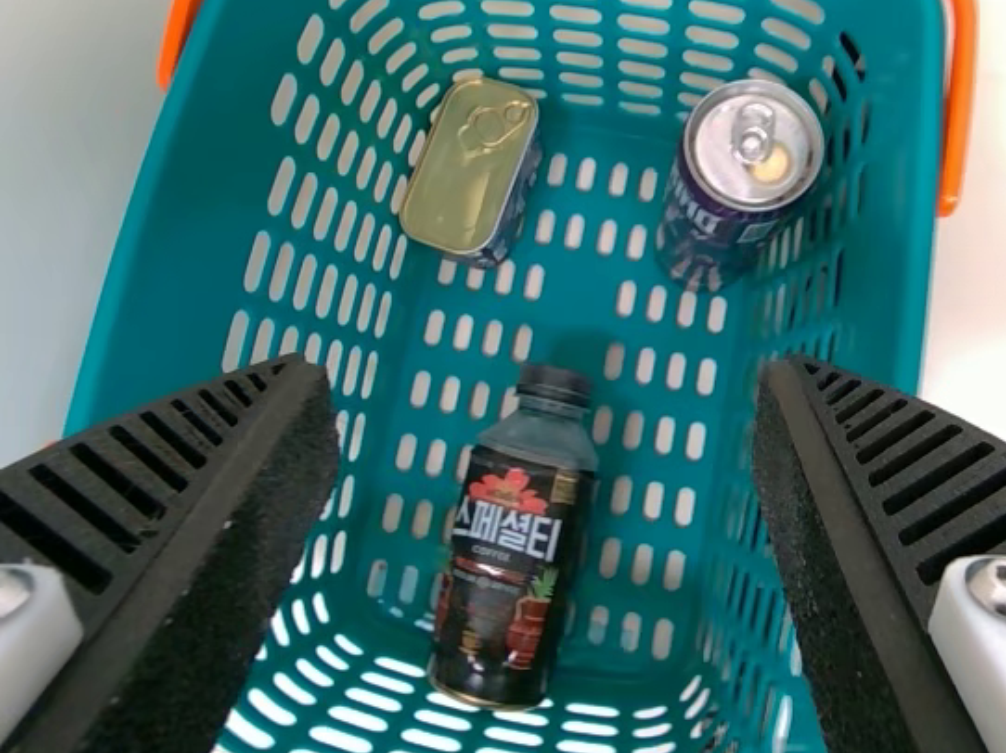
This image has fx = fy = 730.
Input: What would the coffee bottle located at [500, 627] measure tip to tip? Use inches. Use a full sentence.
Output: Tip to tip, the coffee bottle located at [500, 627] measures about 6.4 inches.
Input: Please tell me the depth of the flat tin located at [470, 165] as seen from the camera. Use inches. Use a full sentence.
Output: Looking through the camera, the flat tin located at [470, 165] is about 15.5 inches away.
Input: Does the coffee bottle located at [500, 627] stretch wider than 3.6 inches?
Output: no
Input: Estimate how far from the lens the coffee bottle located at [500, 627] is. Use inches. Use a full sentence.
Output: From where the picture was taken, the coffee bottle located at [500, 627] is about 13.1 inches away.
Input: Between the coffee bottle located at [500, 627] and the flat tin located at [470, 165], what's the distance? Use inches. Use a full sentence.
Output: The vector from the coffee bottle located at [500, 627] to the flat tin located at [470, 165] has a length of 9.2 inches.
